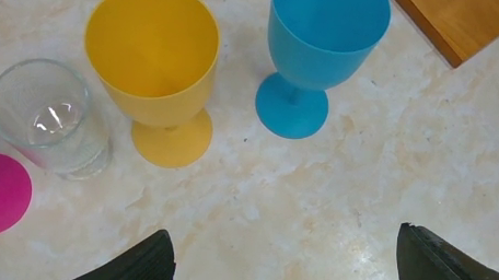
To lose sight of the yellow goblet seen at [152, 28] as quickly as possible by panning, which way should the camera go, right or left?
Right

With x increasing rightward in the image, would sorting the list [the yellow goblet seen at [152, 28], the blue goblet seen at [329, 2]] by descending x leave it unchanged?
No

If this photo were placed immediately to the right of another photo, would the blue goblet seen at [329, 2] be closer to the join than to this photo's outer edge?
No

